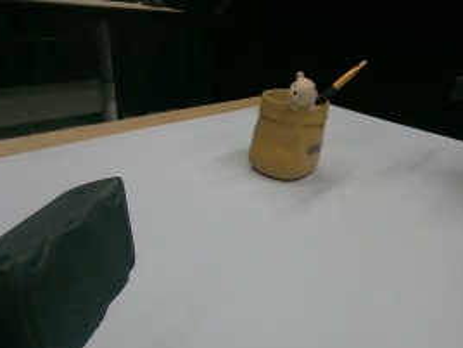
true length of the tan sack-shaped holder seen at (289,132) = 4.2 in.
